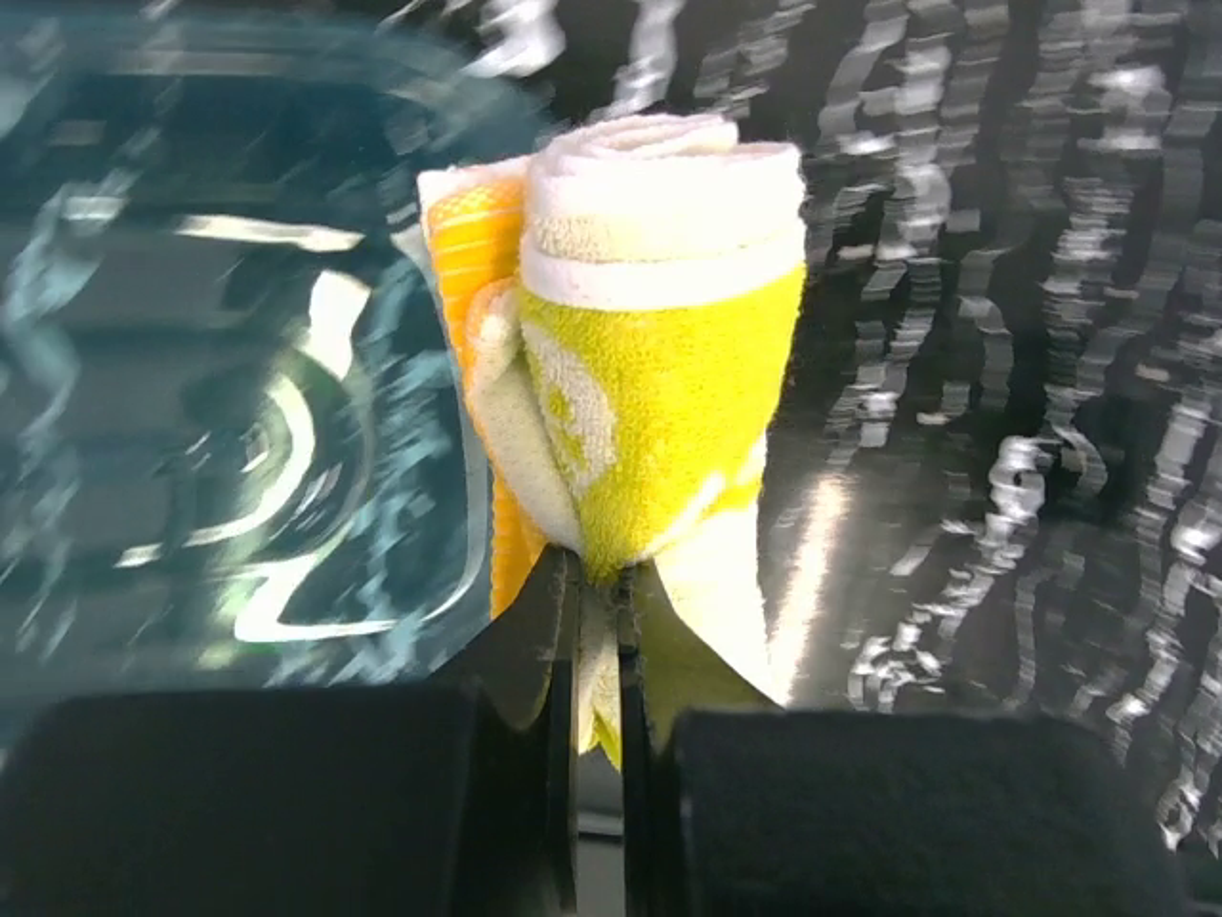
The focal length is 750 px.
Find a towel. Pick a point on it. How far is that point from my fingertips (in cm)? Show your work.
Where the fingertips would meet: pixel (604, 562), depth ≈ 14.9 cm
Towel: pixel (621, 362), depth ≈ 10.7 cm
Forward = object depth − fingertip depth = 10.7 − 14.9 = -4.2 cm
Right of the fingertips ≈ 0.3 cm
Down from the fingertips ≈ -3.4 cm
Total distance = √(forward² + right² + down²) = √((-4.2)² + 0.3² + (-3.4)²) = 5.4 cm
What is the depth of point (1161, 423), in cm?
39.5
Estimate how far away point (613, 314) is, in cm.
10.4
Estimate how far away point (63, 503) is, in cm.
27.8
